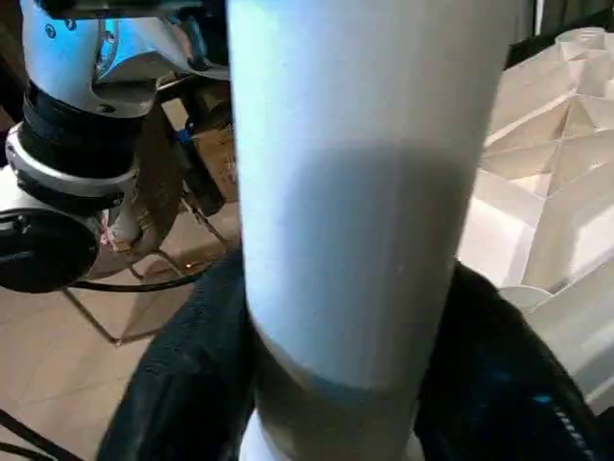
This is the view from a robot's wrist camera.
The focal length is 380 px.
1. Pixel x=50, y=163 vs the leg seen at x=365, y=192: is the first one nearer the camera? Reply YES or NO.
NO
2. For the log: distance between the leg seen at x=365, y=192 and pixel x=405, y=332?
2.8 centimeters
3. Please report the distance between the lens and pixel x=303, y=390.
7.4 centimeters
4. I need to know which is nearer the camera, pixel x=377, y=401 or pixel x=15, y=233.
Pixel x=377, y=401
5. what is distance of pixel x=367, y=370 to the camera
7.0 centimeters
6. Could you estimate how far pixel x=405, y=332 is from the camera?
6.8 centimeters
